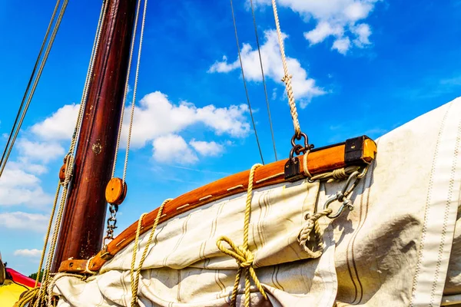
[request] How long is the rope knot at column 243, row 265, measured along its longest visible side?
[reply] 0.36 m
